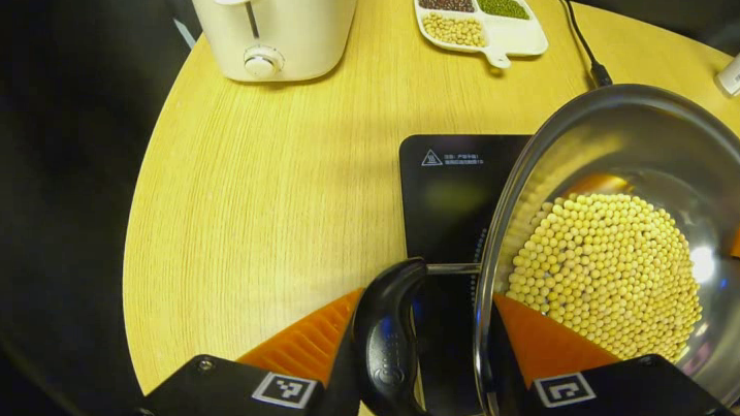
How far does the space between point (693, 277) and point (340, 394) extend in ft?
0.892

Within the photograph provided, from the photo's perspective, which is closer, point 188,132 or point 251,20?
point 251,20

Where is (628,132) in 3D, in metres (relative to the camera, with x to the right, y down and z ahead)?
(0.162, -0.049, 0.156)

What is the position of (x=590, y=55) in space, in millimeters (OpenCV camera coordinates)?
(260, -201, 287)

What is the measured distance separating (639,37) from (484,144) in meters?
0.454

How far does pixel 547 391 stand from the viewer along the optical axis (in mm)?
64

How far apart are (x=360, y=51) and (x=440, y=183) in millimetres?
194

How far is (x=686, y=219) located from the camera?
6.79 inches

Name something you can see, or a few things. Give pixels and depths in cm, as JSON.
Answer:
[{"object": "round stainless-steel pot", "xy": [673, 142], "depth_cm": 15.1}, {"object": "flat black induction cooktop", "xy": [451, 184], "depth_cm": 20.1}, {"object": "black loop handle", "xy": [384, 344], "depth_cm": 11.6}, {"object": "round wooden table", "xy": [260, 173], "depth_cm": 24.9}]

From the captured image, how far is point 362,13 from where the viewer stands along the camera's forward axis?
0.317m

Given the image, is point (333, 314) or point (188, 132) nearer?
point (333, 314)

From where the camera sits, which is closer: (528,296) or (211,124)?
(528,296)

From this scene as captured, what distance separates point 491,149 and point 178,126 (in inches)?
10.63

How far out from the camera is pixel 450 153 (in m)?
0.207

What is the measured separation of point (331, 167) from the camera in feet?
0.827

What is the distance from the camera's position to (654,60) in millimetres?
317

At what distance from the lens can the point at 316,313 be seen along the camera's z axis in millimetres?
134

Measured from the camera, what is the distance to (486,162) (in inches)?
8.07
